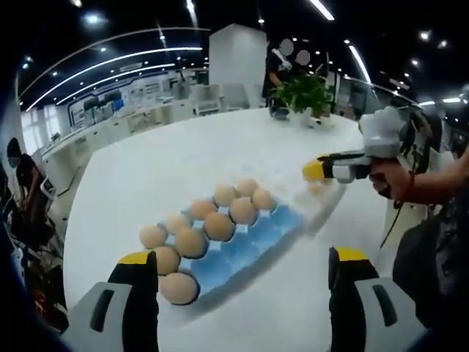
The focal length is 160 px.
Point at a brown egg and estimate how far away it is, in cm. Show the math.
Position in the image: (218, 226)
Edges: (204, 223), (233, 231)
Span in pixels = √((233 − 204)² + (231 − 223)²) = 30 px
Actual span ≈ 4.3 cm
Depth = focal length × actual span ÷ span in pixels = 160 × 4.3 ÷ 30 = 22.9 cm
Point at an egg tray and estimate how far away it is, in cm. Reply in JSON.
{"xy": [223, 259], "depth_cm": 18.7}
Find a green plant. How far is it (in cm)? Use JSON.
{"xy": [303, 93], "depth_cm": 72.1}
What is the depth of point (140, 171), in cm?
43.5
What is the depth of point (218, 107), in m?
2.79
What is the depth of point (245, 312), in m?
0.15
